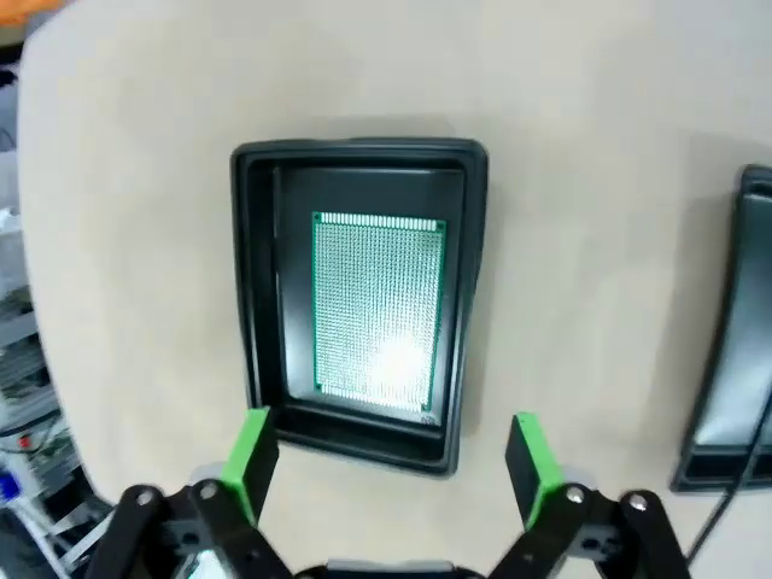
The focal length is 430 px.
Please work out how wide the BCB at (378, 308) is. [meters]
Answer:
0.080 meters
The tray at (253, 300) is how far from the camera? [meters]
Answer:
0.250 meters
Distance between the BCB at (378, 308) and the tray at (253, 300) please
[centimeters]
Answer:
7.4 centimeters
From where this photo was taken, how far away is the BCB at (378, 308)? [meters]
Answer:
0.256 meters
